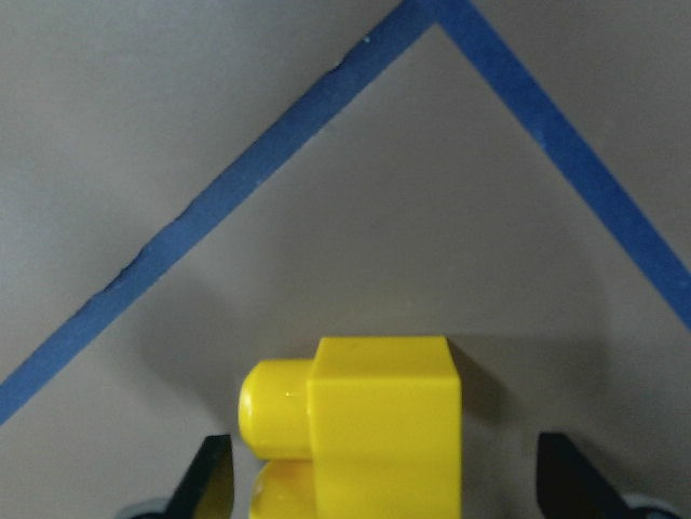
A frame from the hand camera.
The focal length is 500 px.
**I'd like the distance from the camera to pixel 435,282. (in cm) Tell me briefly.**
Pixel 435,282 has a depth from the camera of 15.2 centimeters.

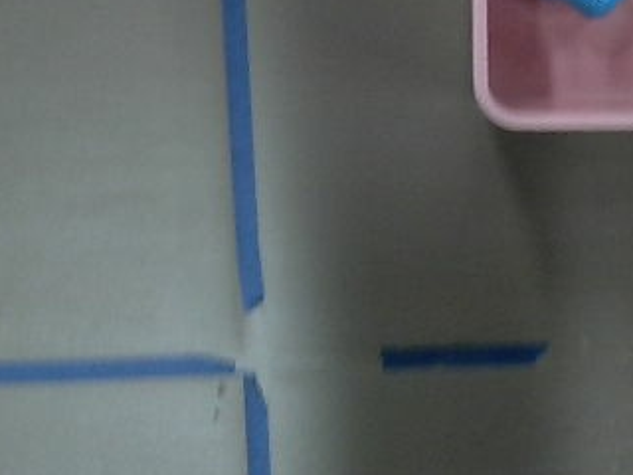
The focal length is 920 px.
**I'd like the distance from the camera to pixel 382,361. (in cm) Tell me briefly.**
Pixel 382,361 has a depth from the camera of 41.2 centimeters.

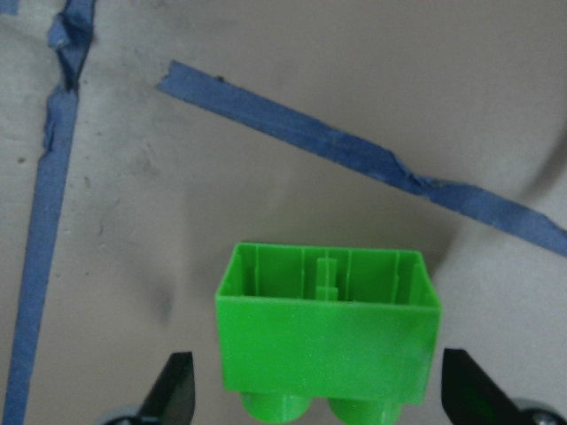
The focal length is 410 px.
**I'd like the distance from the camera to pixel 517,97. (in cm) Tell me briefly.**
Pixel 517,97 has a depth from the camera of 11.8 centimeters.

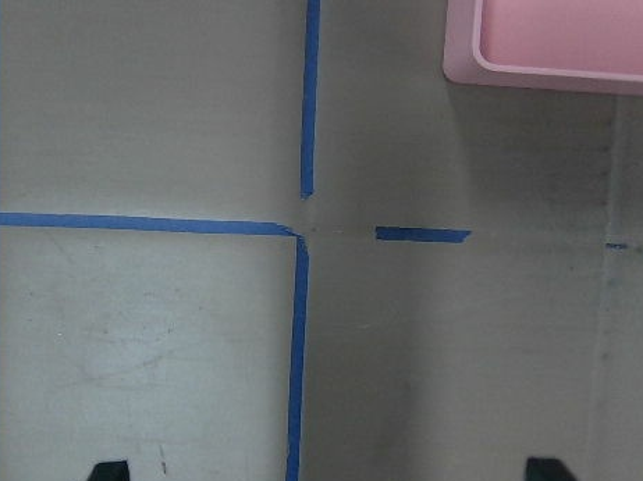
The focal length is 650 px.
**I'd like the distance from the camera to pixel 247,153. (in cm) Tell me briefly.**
Pixel 247,153 has a depth from the camera of 49.1 centimeters.

